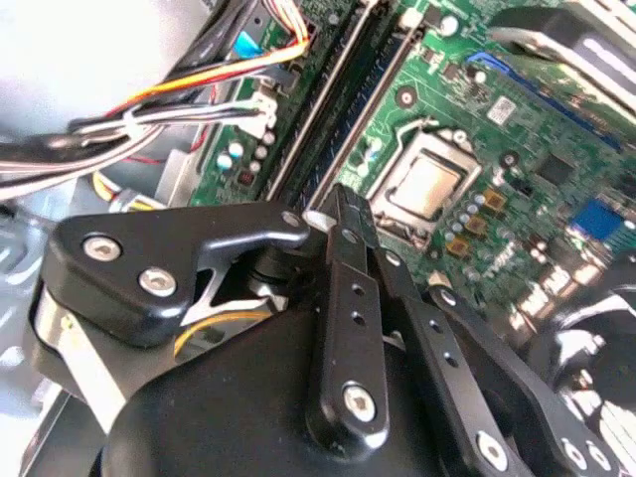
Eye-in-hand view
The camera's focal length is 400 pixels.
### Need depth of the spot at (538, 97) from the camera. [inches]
The camera is 8.5 in from the spot at (538, 97).

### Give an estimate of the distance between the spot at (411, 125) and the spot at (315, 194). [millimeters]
Approximately 67 mm.

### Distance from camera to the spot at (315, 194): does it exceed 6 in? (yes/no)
yes

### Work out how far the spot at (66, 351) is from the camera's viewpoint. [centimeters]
Somewhere near 7.5 cm.

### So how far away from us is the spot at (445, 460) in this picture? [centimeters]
Estimated at 6.8 cm.

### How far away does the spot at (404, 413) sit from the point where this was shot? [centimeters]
Close to 7.6 cm.

